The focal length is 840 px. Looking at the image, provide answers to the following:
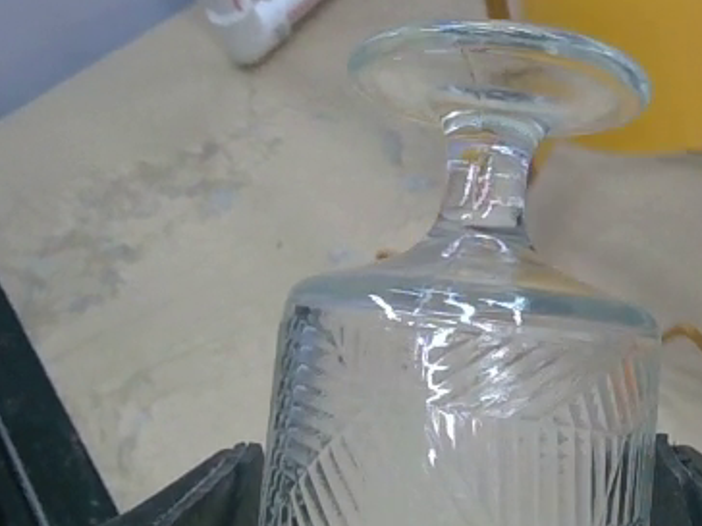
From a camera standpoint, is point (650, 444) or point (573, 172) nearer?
point (650, 444)

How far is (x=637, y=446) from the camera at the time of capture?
123mm

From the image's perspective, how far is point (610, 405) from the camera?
0.393 ft

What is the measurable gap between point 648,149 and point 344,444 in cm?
17.6

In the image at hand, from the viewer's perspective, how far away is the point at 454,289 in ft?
0.40

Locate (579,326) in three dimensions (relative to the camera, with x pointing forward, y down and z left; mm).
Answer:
(119, 9, -34)

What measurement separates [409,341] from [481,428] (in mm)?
16

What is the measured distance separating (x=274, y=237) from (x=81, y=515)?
196mm

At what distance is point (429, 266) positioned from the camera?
13.0cm

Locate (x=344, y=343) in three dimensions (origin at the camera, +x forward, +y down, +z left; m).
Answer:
(0.122, 0.012, 0.001)

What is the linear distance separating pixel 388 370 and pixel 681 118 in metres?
0.17

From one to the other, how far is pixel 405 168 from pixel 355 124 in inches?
2.43

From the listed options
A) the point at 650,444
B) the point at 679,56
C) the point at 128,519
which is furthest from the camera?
the point at 679,56

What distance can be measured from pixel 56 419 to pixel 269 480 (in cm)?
42.1

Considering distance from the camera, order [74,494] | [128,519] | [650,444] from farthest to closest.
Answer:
[74,494], [650,444], [128,519]

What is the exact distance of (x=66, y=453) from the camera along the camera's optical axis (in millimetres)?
497

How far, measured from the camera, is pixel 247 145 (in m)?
0.61

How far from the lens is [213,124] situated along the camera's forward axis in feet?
2.09

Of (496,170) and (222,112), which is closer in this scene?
(496,170)

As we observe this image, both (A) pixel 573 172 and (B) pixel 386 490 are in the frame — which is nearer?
(B) pixel 386 490

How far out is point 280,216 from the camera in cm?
56.0

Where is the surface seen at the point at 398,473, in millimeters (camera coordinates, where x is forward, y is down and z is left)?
(116, 29, -7)

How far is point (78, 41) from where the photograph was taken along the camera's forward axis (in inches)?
29.68
